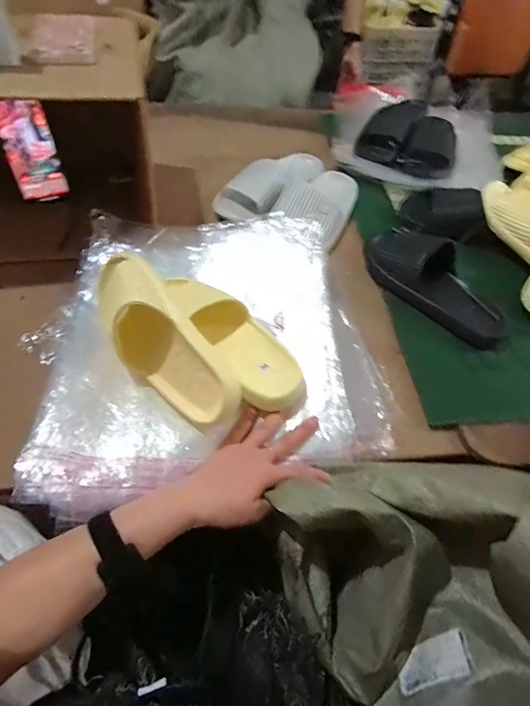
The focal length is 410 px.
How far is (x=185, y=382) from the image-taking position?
474 mm

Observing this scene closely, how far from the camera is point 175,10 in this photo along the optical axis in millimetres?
1008

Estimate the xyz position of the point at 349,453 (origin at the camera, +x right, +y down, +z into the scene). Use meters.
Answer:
(0.101, 0.120, 0.492)

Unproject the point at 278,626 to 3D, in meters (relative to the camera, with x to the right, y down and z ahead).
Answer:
(0.015, 0.314, 0.472)

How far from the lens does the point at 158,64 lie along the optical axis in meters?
1.047

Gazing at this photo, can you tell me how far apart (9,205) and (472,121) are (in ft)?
3.416

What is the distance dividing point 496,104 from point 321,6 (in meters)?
1.090

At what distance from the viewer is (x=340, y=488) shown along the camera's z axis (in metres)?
0.430

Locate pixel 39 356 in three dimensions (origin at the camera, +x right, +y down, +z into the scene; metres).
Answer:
(-0.303, 0.004, 0.555)

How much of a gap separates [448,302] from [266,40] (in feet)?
3.381

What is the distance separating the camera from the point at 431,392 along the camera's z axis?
1.841ft

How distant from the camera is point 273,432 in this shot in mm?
490

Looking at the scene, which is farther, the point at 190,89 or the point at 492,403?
the point at 190,89

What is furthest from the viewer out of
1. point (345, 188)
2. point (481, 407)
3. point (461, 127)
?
point (461, 127)

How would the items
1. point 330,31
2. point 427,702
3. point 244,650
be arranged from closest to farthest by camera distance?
point 427,702, point 244,650, point 330,31

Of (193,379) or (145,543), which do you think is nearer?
(145,543)

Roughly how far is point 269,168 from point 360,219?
0.651ft

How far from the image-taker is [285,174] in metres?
0.767

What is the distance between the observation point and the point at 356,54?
1.628m

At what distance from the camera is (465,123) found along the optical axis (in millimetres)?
997

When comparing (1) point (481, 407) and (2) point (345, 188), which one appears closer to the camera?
(1) point (481, 407)

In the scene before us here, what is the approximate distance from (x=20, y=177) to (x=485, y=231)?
82.7 centimetres

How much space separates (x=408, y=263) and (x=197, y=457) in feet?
1.446
